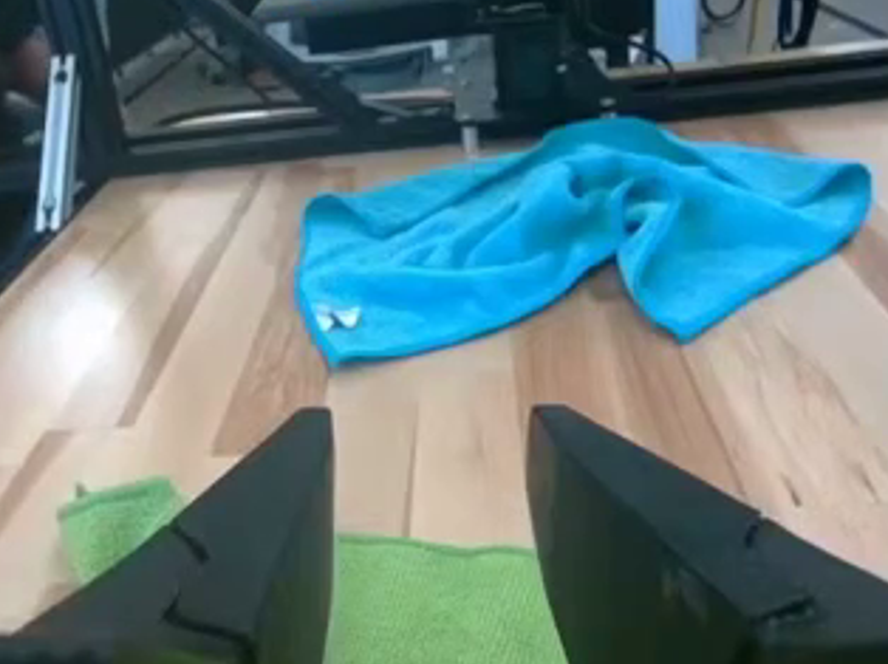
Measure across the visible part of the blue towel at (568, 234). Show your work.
Actual size ≈ 31.8 cm
Edges: (303, 252), (862, 215)
Size in pixels = √((862 - 303)² + (252 - 215)²) = 560 px
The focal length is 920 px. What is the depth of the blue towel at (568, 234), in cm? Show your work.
Depth = focal length · actual size / size in pixels = 920 · 31.8 / 560 = 52.2 cm
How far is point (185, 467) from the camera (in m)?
0.395
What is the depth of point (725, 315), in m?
0.444
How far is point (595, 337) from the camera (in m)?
0.443
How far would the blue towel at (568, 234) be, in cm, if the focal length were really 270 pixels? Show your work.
Depth = focal length · actual size / size in pixels = 270 · 31.8 / 560 = 15.3 cm
